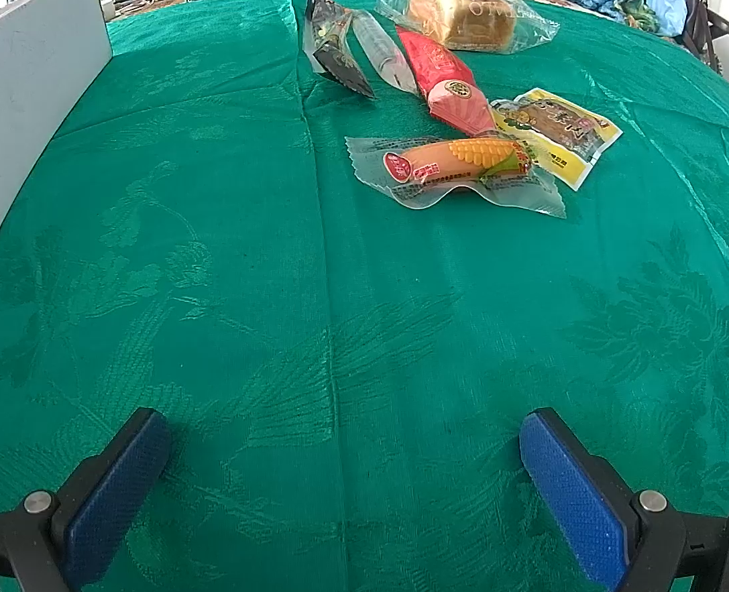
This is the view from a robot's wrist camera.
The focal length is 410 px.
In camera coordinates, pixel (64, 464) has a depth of 3.8 inches.
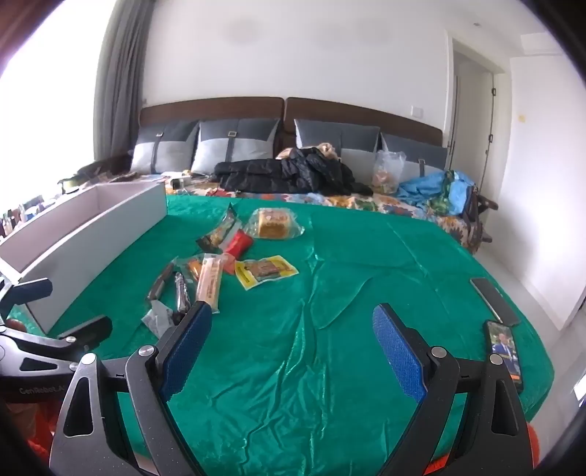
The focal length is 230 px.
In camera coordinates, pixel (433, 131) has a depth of 54.9 inches.
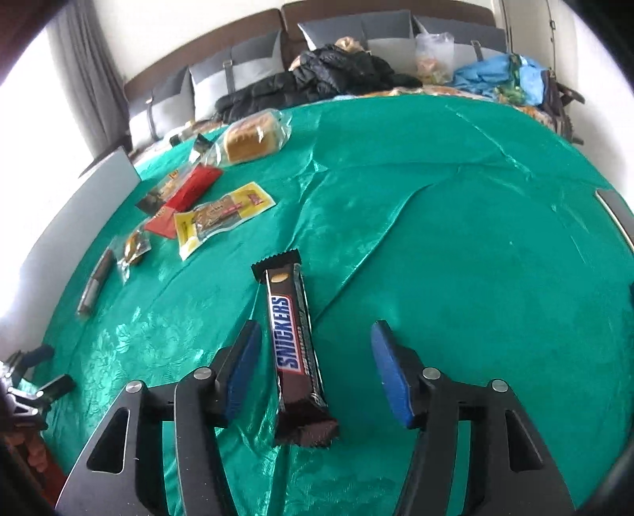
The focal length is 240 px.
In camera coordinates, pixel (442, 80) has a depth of 30.4 inches.
